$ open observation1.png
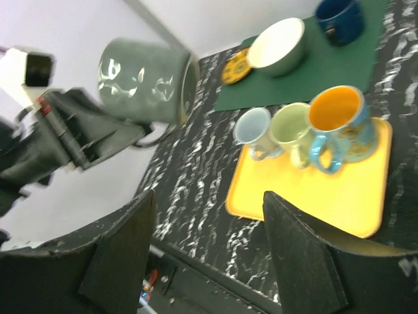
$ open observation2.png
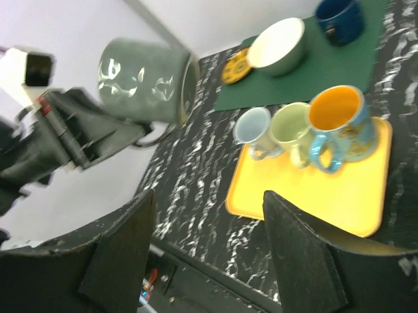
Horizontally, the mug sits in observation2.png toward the right.
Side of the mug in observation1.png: right.
